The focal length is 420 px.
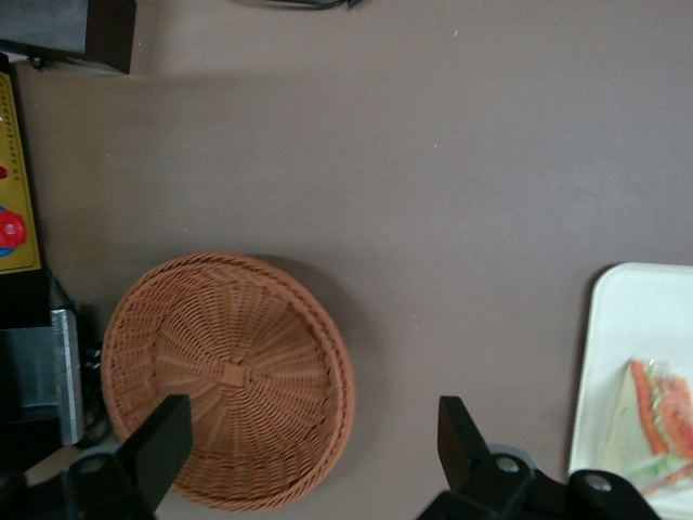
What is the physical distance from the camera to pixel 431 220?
1.467 ft

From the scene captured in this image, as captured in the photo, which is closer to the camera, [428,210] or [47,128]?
[428,210]

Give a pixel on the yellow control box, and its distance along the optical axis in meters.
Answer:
(16,206), 0.480 meters

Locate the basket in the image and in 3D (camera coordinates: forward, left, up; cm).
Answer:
(234, 373), at (48.3, 13.2, -12.4)

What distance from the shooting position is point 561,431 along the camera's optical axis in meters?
0.45

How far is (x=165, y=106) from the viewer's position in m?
0.48

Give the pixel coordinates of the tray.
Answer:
(628, 325)

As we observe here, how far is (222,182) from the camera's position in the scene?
18.82 inches

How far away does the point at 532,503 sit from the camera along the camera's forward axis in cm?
9.7

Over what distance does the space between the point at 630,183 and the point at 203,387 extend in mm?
511

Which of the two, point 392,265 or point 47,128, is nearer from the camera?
point 392,265

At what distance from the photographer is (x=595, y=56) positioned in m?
0.40

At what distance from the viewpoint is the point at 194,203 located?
0.49 metres

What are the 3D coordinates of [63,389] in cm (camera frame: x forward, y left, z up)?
(44.8, 30.7, -13.3)

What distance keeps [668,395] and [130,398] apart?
0.56 m

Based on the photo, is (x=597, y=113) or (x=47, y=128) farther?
(x=47, y=128)

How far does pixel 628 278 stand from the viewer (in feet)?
1.38

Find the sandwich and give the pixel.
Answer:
(656, 417)

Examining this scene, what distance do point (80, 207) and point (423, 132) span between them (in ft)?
1.37

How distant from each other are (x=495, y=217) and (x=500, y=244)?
2.9 cm

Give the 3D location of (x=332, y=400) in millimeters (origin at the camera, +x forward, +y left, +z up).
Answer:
(458, 18, -147)
